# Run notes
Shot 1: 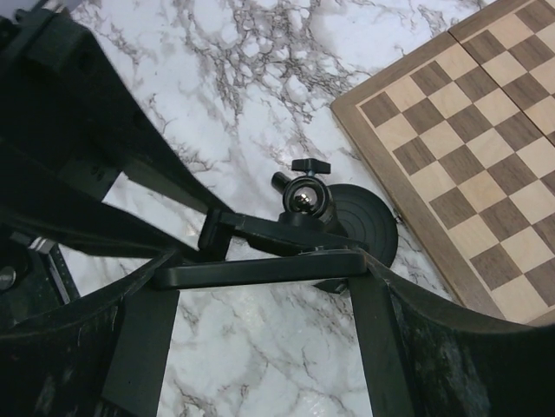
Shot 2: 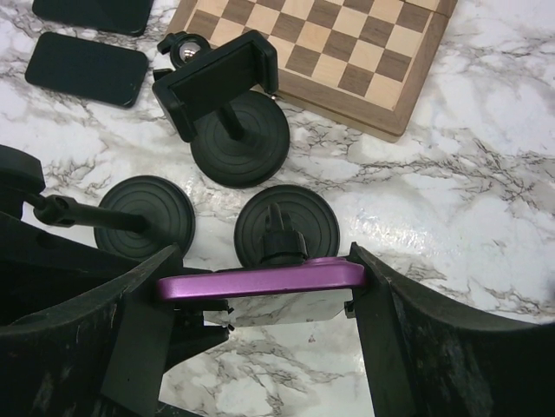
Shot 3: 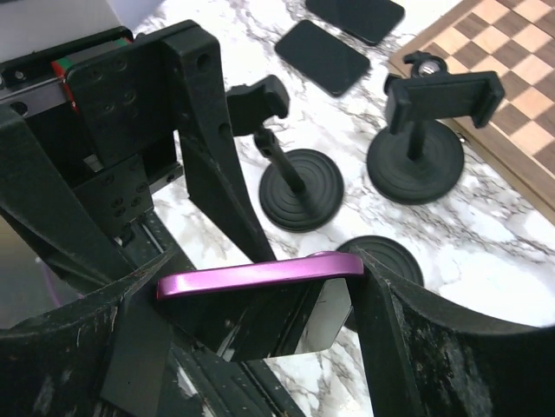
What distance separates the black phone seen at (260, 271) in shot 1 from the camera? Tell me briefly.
Close to 106 millimetres.
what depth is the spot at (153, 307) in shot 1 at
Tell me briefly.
Depth: 112 millimetres.
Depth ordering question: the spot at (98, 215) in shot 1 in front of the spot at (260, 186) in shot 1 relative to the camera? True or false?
True
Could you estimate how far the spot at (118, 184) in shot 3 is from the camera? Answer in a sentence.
The spot at (118, 184) in shot 3 sits about 167 millimetres away.
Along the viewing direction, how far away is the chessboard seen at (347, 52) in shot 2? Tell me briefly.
366 millimetres from the camera.
